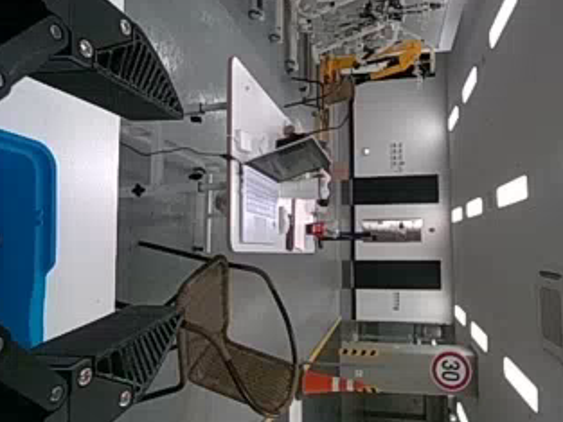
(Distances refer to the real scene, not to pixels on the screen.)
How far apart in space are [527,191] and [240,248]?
399.6 cm

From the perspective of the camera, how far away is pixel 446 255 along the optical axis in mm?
7678

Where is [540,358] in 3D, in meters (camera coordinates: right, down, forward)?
(2.586, 1.479, 3.645)

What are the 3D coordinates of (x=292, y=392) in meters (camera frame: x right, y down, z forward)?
(0.047, 0.743, 1.593)

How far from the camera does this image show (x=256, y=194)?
1313 mm

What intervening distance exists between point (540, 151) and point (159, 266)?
12.423 feet

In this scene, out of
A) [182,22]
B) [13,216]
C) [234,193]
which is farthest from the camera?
[182,22]

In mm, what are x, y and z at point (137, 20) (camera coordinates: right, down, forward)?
(-688, -921, 1942)

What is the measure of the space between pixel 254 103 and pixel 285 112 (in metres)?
3.057

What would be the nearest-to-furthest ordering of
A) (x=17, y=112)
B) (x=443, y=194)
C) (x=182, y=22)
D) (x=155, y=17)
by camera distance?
(x=17, y=112)
(x=155, y=17)
(x=182, y=22)
(x=443, y=194)

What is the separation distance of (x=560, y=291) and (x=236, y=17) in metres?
3.628

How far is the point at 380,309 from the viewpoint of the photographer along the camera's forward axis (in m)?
8.353

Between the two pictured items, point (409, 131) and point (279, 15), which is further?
point (409, 131)

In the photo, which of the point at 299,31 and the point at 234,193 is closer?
the point at 234,193

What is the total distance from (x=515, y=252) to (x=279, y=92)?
3.306 meters

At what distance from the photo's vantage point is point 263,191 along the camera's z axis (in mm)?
1382

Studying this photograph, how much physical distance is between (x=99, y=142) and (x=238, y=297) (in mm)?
2729

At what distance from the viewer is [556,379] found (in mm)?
3302

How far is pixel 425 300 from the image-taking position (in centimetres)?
789.8

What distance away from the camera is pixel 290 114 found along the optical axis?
446.1 centimetres

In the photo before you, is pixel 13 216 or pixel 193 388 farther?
pixel 193 388

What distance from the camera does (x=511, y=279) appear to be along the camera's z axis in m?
4.456

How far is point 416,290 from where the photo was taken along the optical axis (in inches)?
314.86
